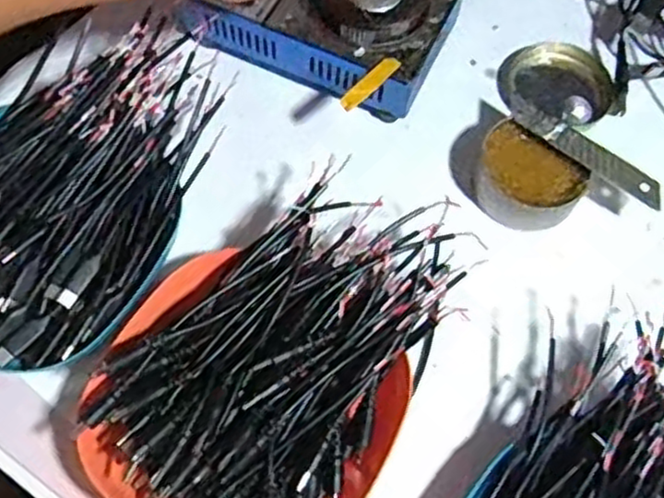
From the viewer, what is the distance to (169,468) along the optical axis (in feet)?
1.053

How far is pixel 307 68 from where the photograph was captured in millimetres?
435

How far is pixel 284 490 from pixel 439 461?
0.268ft

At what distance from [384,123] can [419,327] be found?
5.92 inches

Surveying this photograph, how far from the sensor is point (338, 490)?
339 millimetres

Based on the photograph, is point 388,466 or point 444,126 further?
point 444,126

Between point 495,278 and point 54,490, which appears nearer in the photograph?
point 54,490

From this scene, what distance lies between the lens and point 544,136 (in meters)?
0.418

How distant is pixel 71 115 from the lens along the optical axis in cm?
38.5

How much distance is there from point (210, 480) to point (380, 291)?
11.5 centimetres

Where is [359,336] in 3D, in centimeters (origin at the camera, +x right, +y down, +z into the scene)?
(1.3, 4.1, 34.7)

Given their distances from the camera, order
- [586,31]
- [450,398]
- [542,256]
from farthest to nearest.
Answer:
[586,31]
[542,256]
[450,398]

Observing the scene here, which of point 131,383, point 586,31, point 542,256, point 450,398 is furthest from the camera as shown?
point 586,31

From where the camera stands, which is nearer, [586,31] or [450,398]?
[450,398]

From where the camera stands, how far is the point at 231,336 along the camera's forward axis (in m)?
0.349

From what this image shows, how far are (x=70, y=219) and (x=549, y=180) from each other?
25.8 cm

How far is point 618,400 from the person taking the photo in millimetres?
334

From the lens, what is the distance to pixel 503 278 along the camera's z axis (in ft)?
1.331

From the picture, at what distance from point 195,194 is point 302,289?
10.0 cm

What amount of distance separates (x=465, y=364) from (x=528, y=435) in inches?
2.23

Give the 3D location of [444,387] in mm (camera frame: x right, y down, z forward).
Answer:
(58, 72, 379)

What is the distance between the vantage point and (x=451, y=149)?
44.7 centimetres

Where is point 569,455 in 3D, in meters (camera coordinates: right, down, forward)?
(0.107, 0.093, 0.330)
